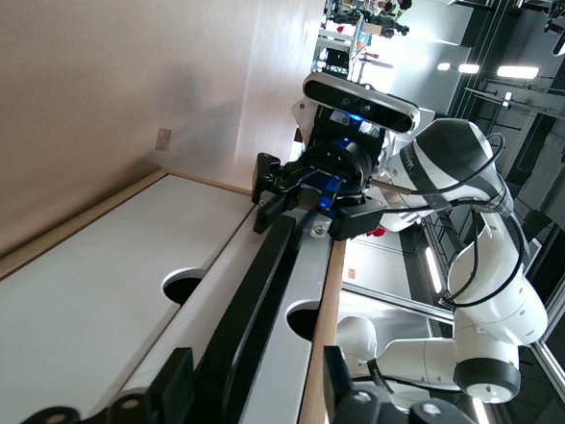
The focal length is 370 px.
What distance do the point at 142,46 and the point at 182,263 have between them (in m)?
0.186

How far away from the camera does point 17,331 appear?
0.602ft

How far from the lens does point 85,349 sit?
18.2 cm

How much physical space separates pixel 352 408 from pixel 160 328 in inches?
5.10

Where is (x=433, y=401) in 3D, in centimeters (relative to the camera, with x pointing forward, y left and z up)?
(10.6, -4.4, -5.5)

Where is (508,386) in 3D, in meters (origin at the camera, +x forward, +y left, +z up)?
(0.568, -0.353, -0.273)

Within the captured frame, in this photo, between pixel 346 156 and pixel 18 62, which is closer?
pixel 18 62

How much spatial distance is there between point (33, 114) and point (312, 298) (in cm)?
20.5

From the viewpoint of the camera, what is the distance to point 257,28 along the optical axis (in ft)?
1.993

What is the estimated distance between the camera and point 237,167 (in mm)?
722

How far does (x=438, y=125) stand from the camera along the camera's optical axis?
450 millimetres

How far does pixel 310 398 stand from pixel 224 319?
5.7 centimetres

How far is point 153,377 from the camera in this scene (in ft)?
0.569

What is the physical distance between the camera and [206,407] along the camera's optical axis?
0.501ft

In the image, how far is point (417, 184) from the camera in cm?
45.5

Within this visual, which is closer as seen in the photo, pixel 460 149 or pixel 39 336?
pixel 39 336

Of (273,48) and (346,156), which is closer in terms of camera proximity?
(346,156)

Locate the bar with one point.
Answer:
(246, 344)
